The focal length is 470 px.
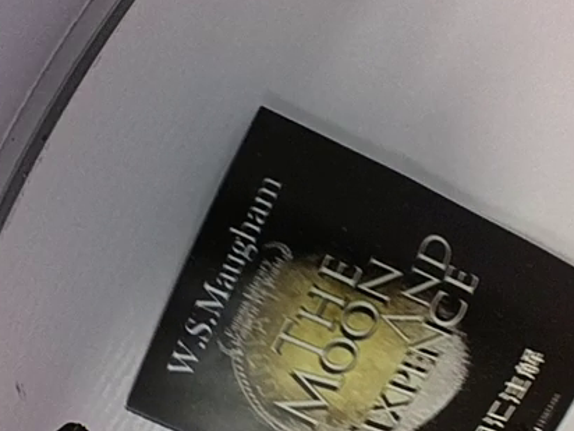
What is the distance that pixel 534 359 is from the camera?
0.160 meters

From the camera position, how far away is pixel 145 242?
14.9cm

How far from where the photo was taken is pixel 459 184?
0.517 feet

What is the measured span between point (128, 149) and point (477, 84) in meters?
0.123

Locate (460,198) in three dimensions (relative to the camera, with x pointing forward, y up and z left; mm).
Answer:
(158, 6, -60)

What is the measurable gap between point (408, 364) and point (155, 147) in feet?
0.369

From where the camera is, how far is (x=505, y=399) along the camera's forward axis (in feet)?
0.522

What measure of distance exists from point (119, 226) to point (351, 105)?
0.283 ft

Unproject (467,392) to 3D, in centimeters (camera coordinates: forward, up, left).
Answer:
(15.9, -6.6, -6.6)

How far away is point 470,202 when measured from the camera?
0.519 feet

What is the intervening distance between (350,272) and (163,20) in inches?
4.10

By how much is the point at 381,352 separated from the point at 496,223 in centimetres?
6.2

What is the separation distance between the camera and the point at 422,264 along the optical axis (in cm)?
15.4

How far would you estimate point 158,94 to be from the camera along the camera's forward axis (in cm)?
14.8

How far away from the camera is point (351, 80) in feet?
0.501

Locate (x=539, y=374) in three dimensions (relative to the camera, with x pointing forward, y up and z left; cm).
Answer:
(16.1, -6.3, -9.9)

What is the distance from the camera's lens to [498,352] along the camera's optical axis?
15.8cm

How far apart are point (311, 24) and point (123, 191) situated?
0.273ft
